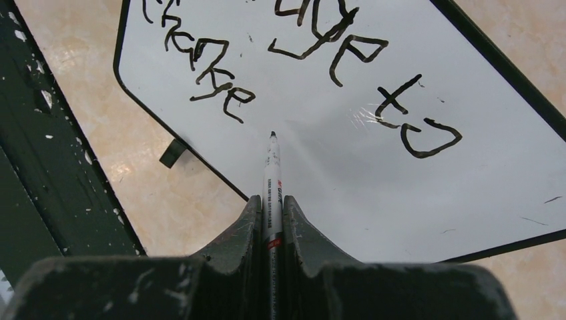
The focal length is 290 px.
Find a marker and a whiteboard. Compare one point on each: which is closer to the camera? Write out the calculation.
Marker: pixel (271, 203), depth ≈ 12.1 cm
Whiteboard: pixel (423, 155), depth ≈ 17.2 cm
Compare the depths: 12.1 < 17.2
Closer: marker
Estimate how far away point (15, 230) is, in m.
0.268
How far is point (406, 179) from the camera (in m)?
0.187
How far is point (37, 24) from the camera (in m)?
0.267
